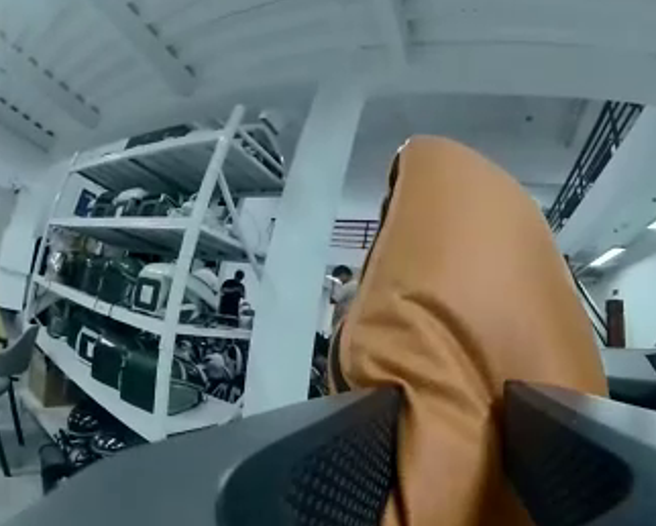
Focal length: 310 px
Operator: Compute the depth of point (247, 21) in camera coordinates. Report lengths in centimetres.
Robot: 189
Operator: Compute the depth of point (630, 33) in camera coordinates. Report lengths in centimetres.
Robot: 89
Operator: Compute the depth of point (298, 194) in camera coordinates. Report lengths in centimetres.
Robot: 172
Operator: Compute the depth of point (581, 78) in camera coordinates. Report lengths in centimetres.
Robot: 120
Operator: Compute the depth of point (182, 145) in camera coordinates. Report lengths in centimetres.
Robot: 157
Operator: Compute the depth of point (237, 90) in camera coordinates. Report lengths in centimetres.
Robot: 234
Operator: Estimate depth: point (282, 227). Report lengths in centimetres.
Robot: 169
